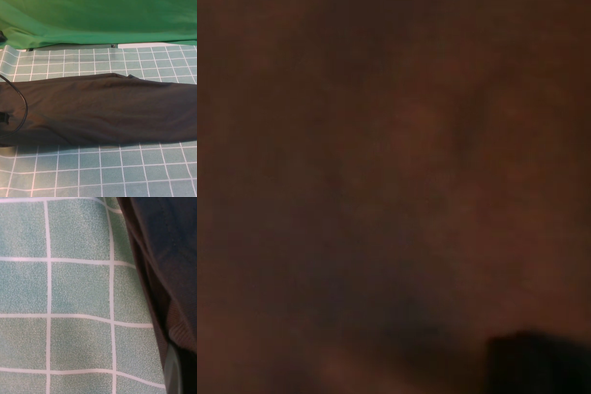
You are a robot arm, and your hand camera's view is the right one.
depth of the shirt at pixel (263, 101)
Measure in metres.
About 0.126 m.
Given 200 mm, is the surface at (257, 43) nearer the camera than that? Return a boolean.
true
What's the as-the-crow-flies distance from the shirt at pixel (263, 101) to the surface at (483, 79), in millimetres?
The distance is about 32 mm.
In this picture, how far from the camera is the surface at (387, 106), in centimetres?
The camera is 12.5 cm from the surface at (387, 106).
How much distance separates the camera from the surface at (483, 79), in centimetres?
About 12.4 cm.
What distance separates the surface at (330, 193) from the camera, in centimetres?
Looks like 12.7 cm.
